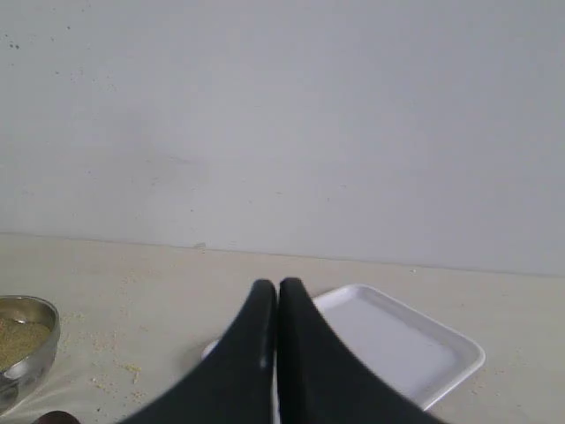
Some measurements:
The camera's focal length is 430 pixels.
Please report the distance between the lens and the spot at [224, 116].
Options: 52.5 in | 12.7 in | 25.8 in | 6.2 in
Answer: 25.8 in
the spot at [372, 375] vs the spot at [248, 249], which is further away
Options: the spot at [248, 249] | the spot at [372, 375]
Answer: the spot at [248, 249]
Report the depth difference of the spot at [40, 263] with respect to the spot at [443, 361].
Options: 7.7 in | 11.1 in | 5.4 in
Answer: 7.7 in
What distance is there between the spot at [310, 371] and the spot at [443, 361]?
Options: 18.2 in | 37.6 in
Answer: 18.2 in
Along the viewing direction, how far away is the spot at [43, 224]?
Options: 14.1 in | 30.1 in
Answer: 30.1 in
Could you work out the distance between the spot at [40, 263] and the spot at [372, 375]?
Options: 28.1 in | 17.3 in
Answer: 28.1 in
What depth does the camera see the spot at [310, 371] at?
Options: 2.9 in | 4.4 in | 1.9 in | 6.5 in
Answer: 2.9 in
